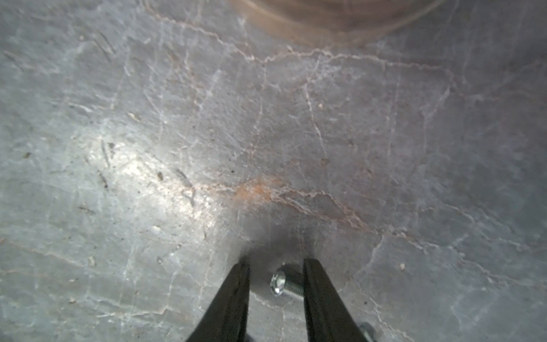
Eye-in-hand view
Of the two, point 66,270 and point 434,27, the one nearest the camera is point 434,27.
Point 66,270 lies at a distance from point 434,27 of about 7.2 inches.
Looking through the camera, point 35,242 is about 3.8 inches away.
